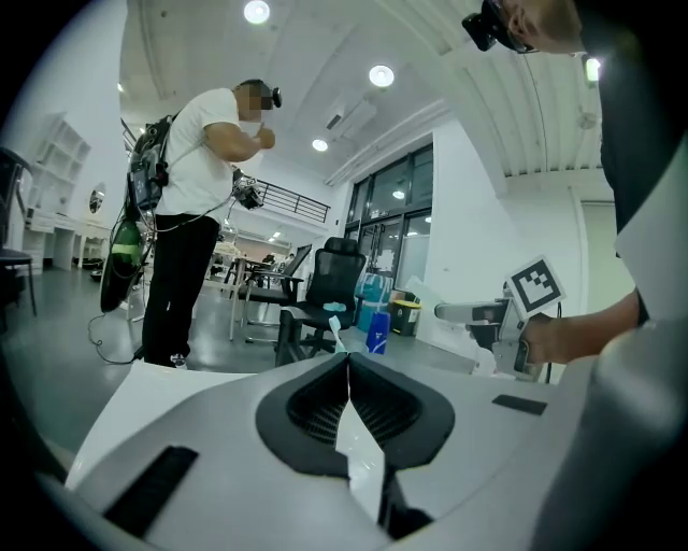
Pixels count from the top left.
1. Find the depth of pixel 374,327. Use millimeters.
It's about 379 mm away.
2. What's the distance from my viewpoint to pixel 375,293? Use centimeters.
Maybe 229 cm.
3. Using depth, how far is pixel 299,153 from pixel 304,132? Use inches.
About 32 in apart.
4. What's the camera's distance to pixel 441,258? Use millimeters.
That's 2368 mm.
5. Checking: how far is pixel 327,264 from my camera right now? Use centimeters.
Around 155 cm.
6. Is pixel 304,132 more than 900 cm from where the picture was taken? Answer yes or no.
no
